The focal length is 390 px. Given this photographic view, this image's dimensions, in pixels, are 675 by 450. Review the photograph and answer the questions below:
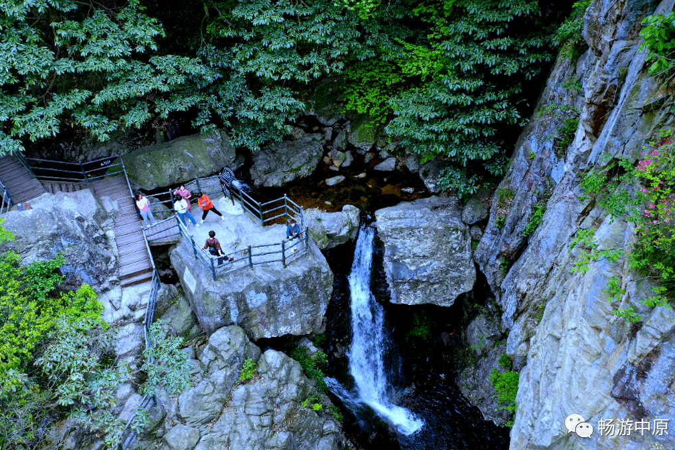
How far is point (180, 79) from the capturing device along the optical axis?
46.0 feet

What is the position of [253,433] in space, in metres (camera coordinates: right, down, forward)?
(-2.26, 5.63, 10.69)

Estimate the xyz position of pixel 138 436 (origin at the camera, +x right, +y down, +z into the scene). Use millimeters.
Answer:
(-5129, 5431, 10147)

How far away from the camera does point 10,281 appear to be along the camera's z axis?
9.64 m

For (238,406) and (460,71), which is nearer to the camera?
(238,406)

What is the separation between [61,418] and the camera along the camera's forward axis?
32.6 feet

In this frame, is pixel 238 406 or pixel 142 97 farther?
pixel 142 97

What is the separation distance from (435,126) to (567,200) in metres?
5.38

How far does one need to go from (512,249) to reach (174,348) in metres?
10.5

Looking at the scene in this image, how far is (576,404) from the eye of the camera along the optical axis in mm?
7687

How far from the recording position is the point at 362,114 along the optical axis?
18.8 metres

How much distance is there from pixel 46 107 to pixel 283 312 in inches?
413

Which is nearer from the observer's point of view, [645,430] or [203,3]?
[645,430]

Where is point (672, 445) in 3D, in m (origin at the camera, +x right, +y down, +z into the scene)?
(5.31, 3.50, 6.38)

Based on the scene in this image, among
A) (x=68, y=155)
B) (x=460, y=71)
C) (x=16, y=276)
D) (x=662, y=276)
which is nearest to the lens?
(x=662, y=276)

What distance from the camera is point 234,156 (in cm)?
1712

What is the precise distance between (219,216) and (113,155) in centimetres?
600

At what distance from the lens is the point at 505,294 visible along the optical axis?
41.5ft

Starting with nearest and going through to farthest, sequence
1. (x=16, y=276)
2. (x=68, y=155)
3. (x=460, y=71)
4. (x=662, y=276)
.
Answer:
(x=662, y=276), (x=16, y=276), (x=460, y=71), (x=68, y=155)

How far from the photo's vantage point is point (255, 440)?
1062 cm

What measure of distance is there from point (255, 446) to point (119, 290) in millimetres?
6195

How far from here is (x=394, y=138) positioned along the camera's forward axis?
18229 millimetres

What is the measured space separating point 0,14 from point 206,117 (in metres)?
6.71
